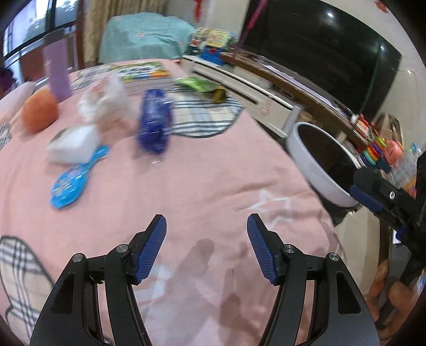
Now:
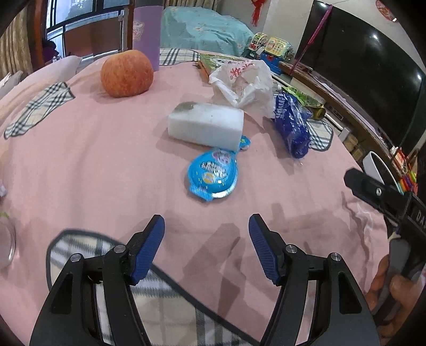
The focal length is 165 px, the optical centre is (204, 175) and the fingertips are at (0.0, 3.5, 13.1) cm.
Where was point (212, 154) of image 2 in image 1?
[68, 171]
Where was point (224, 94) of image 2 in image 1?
[82, 115]
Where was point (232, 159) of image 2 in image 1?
[82, 171]
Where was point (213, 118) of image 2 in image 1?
[66, 142]
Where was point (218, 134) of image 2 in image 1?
[71, 154]
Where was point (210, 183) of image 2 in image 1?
[58, 195]
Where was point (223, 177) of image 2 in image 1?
[67, 189]
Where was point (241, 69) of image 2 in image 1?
[98, 85]
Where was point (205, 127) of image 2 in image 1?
[63, 150]
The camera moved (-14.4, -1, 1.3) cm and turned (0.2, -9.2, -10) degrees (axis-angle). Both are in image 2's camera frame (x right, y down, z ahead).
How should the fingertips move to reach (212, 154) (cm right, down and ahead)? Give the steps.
In image 1: (68, 171)
Lens distortion: too large to triangulate
Depth by eye ≈ 15.8 cm
Right of the camera = (x - centre x) · depth / focal length = (212 - 204) · 15.8 / 165 = 0.8 cm
Down from the camera = (y - centre y) · depth / focal length = (154 - 175) · 15.8 / 165 = -2.0 cm
Offset = (right, down, depth) - fingertips = (0.8, -2.0, 15.8) - (0.0, 3.5, 13.1) = (0.8, -5.5, 2.7) cm
Between the fingers? no
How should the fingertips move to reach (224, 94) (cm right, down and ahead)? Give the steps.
In image 1: (82, 115)
Lens distortion: too large to triangulate
Depth by eye ≈ 17.8 cm
Right of the camera ≈ 2.4 cm
Down from the camera ≈ -9.5 cm
Offset = (right, down, depth) - fingertips = (2.4, -9.5, 17.8) - (0.0, 3.5, 13.1) = (2.4, -13.0, 4.7) cm
Between the fingers? no
